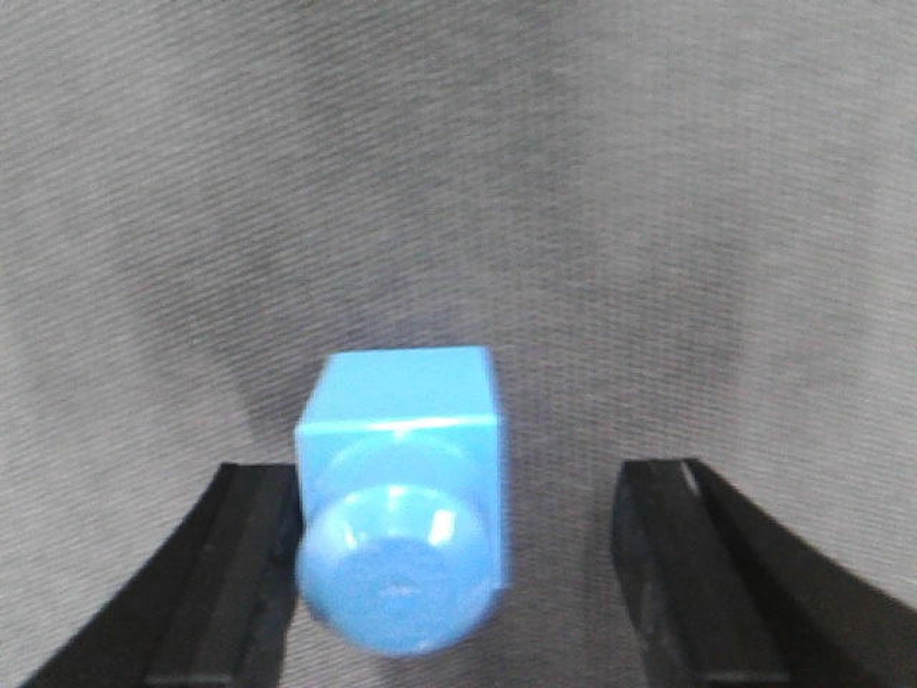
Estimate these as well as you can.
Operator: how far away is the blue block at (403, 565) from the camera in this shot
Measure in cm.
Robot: Approximately 8.9 cm.
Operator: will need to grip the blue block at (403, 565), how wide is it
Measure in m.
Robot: Probably around 0.030 m.
